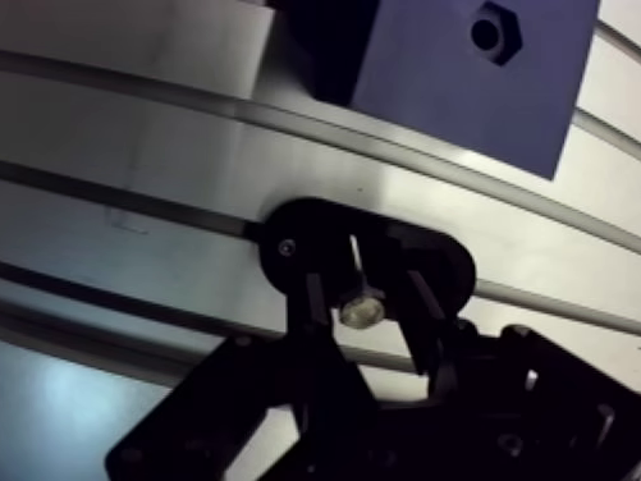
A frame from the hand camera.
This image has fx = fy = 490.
> how far away is the dark blue block at (443,72) from the camera in this shot
5.3 in
> How far back from the lens is the black oval holder at (301,237)?
8.2 in
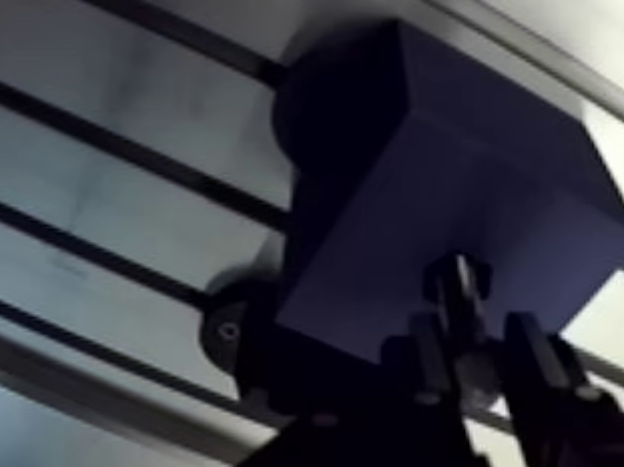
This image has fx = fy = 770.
> how far away is the surface at (540,269) from the camera in this shot
7.9 in
> How far back from the lens is the thin metal bolt at (460,281)?
7.6 in
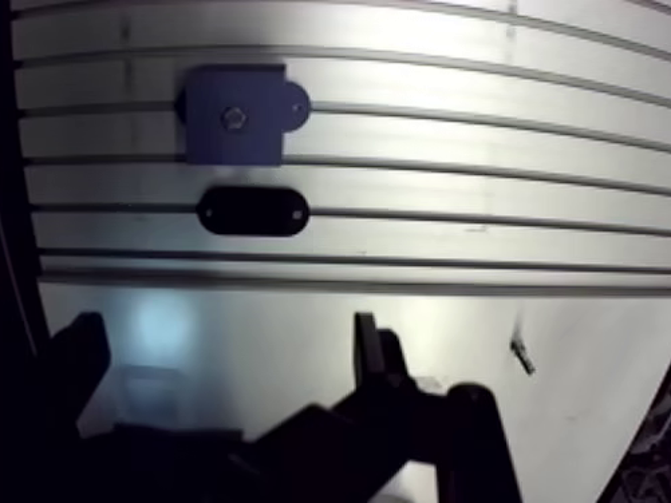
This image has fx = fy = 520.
> how far away is the bolt at (521,356) from the camera in this shot
21.0 in
> How far back from the lens is the surface at (650,204)?
19.7 in
